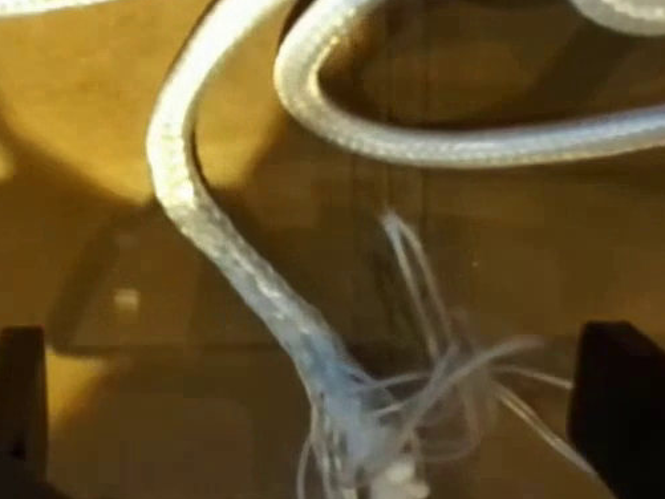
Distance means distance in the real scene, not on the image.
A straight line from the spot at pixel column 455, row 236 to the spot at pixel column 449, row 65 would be 0.030 m long.
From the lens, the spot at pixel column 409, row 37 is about 0.161 m away.
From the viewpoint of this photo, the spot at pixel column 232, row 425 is 0.181 m away.
